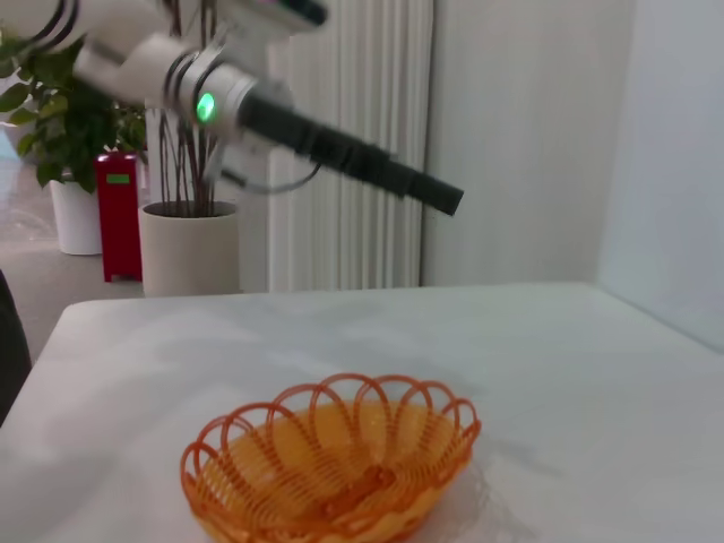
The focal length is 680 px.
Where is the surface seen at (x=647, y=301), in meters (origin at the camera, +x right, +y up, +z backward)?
(0.295, -0.030, -0.731)

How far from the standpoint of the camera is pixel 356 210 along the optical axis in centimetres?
175.3

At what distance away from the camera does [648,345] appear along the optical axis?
63.3cm

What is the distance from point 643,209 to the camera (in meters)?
0.739

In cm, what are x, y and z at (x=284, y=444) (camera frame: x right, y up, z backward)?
(-5.1, -10.2, -41.0)

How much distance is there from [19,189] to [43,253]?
1.032 meters

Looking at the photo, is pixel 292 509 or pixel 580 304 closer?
pixel 292 509

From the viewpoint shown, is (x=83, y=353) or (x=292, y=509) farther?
(x=83, y=353)

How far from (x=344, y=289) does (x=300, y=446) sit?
1376mm

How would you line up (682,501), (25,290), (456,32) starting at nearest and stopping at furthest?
(682,501), (456,32), (25,290)

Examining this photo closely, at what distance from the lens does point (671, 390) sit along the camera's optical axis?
54.1 centimetres

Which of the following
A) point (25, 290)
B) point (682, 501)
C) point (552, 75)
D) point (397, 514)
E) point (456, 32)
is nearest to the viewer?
point (397, 514)

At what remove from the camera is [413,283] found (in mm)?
1852

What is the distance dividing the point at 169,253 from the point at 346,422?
200.4 centimetres

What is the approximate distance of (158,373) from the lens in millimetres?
538

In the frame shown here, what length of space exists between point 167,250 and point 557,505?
2.089 m

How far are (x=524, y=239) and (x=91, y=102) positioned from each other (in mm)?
2776

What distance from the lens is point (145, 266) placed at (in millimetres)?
2416

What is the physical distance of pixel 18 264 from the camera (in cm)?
349.7

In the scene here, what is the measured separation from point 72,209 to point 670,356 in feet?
11.480

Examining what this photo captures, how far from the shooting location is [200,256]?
2313 millimetres

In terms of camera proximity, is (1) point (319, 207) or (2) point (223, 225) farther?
(2) point (223, 225)

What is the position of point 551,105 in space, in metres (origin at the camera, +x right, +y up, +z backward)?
(0.301, 0.276, -1.138)
